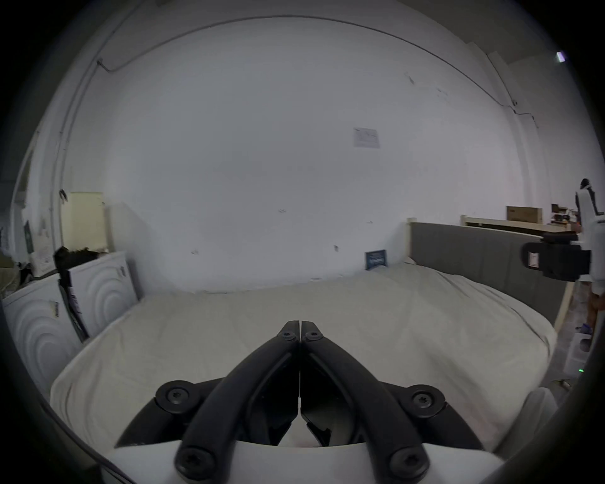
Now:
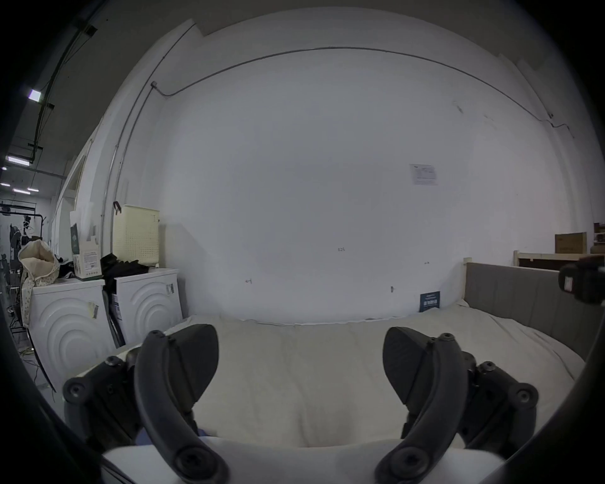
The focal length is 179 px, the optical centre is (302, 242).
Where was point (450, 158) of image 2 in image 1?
[395, 124]
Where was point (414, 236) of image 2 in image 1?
[355, 196]
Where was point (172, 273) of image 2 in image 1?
[121, 255]
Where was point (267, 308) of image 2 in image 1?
[215, 276]
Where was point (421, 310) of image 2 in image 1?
[367, 268]
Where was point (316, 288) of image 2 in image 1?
[260, 251]
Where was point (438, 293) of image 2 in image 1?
[383, 251]
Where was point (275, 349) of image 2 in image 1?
[224, 314]
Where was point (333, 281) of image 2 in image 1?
[276, 243]
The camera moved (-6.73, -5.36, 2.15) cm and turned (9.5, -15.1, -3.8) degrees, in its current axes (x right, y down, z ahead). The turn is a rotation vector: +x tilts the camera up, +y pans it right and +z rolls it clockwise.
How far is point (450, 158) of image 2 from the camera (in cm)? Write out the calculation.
Same point in image 1: (395, 124)
Lens distortion: too large to triangulate
Depth by eye ≈ 101.8 cm
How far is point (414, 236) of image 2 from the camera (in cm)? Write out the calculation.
Same point in image 1: (355, 196)
Lens distortion: too large to triangulate
Depth by eye ≈ 106.8 cm
